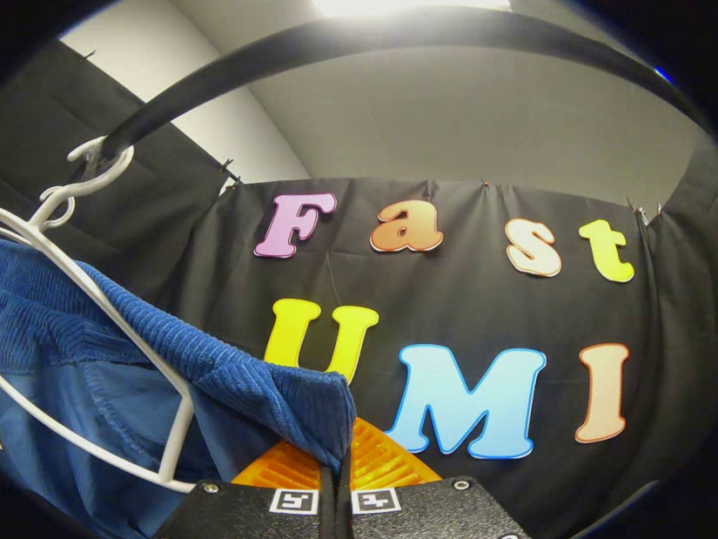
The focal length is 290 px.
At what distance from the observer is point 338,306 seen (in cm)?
80.4

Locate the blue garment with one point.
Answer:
[124, 359]

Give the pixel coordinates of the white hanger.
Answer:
(63,263)

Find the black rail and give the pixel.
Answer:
[316, 41]

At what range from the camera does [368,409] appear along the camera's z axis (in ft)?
1.918

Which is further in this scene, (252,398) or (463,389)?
(463,389)

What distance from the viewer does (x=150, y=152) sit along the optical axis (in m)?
0.874

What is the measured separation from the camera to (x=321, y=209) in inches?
40.74

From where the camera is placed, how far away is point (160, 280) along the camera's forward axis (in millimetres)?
891

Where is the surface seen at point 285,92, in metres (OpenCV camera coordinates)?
(-0.527, -1.592, 1.732)

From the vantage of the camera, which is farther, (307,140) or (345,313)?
(307,140)

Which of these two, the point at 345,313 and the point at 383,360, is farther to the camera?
the point at 345,313

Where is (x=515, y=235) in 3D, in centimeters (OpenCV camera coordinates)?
(48.1, -12.4, 75.7)

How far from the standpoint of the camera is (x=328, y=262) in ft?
2.975

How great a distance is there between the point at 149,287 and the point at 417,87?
6.813 feet

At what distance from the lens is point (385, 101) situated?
5.651 feet

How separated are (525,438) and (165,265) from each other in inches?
52.05

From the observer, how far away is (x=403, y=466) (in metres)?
0.082

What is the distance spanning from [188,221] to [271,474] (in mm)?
1253

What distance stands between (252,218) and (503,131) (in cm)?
193.1
